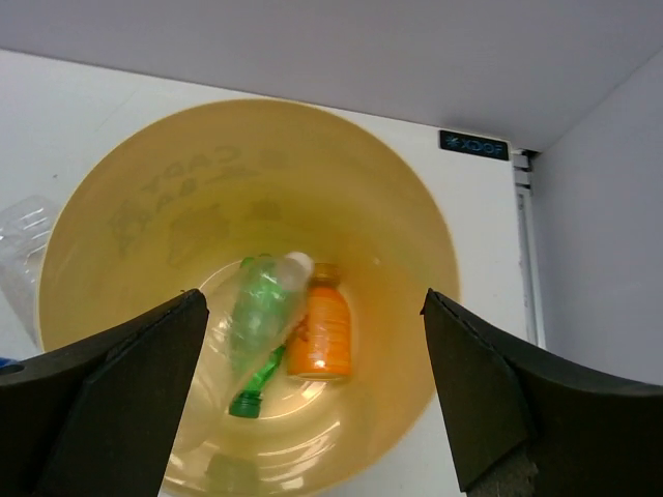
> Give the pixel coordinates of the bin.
(250, 120)
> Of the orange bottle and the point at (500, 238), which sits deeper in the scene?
the point at (500, 238)
